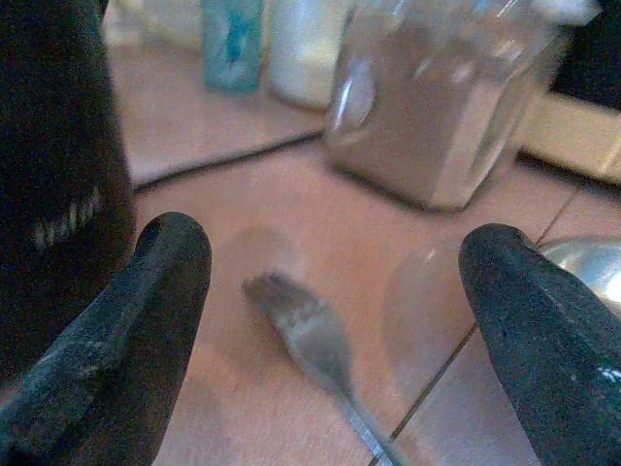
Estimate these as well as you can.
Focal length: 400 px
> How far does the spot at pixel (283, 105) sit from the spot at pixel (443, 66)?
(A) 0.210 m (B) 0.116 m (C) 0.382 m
A
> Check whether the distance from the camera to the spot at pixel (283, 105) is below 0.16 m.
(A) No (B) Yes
A
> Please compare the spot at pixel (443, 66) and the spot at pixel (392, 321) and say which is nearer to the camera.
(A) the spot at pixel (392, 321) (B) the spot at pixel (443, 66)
A
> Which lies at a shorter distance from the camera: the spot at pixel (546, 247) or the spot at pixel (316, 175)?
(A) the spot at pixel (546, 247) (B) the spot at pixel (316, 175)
A
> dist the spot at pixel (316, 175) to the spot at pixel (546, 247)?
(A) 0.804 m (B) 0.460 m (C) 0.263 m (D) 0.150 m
D
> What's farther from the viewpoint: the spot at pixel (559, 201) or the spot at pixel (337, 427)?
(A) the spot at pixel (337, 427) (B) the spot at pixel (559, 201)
B
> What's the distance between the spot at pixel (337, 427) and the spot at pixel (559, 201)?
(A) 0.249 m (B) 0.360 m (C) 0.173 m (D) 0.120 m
A
